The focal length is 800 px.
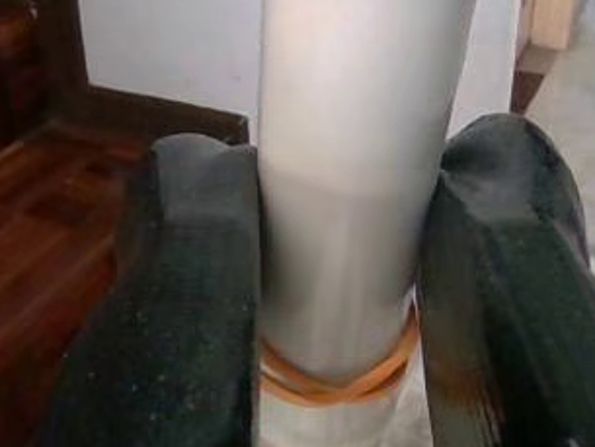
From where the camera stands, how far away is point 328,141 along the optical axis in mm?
80

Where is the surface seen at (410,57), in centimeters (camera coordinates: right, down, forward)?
(1.0, -1.5, 7.1)

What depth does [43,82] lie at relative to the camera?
98.6cm

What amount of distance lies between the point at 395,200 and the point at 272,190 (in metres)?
0.01

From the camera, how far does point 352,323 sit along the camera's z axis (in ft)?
0.31

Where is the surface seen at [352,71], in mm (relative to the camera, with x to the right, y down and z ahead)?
(5, -14, 74)

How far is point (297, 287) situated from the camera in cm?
9.3

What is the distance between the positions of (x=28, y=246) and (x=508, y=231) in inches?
32.10

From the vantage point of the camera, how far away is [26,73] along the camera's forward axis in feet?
3.17

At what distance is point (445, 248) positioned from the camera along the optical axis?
0.08m

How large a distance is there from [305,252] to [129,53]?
88.5 centimetres

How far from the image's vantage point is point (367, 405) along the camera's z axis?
109mm

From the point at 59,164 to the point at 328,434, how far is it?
88.1 centimetres

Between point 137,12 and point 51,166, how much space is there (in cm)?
21.0

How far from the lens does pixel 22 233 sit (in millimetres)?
848

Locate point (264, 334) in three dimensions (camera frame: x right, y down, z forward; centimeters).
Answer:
(-0.4, 1.3, 9.4)

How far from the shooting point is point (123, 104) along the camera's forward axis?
955mm
